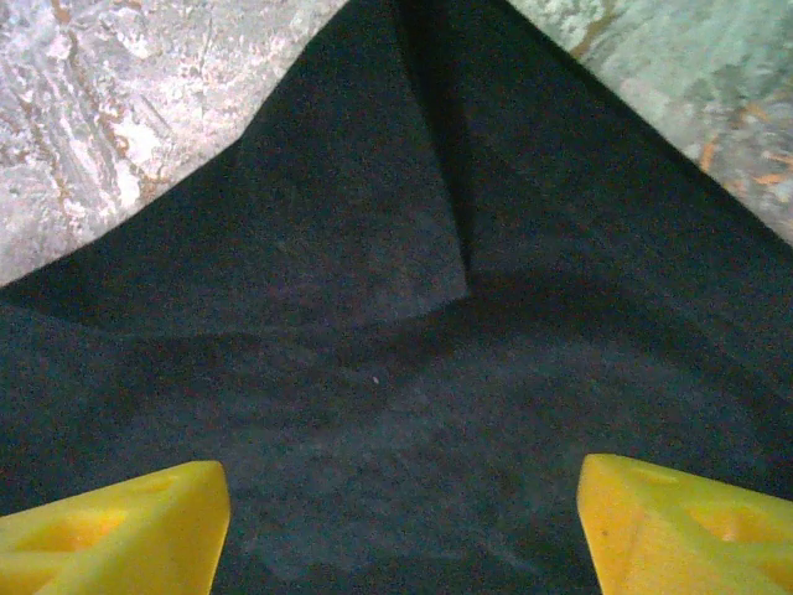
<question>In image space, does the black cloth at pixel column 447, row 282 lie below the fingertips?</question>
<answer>no</answer>
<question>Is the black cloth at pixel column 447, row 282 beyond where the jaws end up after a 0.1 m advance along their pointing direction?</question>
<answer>no</answer>
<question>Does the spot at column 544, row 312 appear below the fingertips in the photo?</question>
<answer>no</answer>
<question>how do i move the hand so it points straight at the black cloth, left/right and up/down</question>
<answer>right 0.012 m and up 0.021 m</answer>
